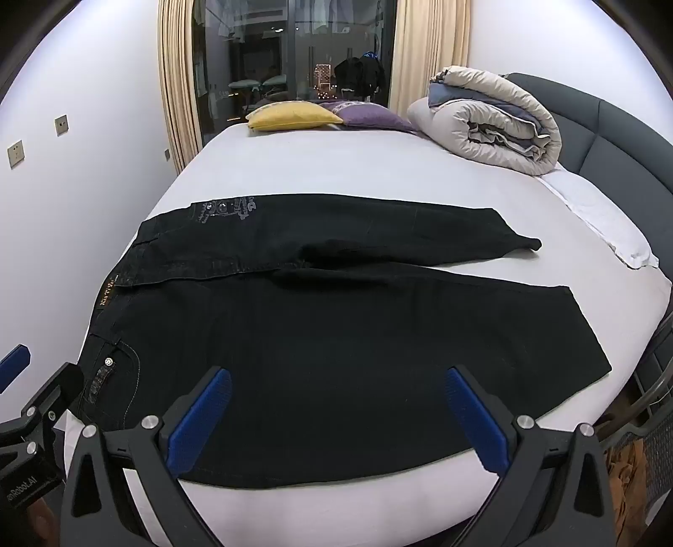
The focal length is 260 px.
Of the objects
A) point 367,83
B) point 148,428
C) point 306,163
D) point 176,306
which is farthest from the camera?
point 367,83

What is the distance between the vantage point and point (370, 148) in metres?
0.848

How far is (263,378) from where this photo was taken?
0.748 feet

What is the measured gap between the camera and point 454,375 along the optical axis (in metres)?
0.104

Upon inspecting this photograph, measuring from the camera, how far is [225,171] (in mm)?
636

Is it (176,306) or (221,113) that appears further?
(221,113)

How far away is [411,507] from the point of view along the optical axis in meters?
0.166

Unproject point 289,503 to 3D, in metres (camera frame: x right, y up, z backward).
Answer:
(-0.038, -0.176, -0.167)

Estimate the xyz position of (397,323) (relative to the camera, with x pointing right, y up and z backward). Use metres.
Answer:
(0.070, -0.033, -0.285)

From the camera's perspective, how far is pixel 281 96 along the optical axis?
202.0cm

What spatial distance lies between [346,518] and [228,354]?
0.622 feet

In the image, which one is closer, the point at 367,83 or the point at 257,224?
the point at 257,224

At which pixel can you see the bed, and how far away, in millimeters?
(379, 168), 687 millimeters

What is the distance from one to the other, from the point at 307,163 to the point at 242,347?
613mm

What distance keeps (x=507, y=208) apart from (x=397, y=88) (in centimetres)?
166.8

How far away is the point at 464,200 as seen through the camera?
589 mm

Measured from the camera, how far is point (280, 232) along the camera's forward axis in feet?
1.241

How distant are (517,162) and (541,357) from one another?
115.9cm
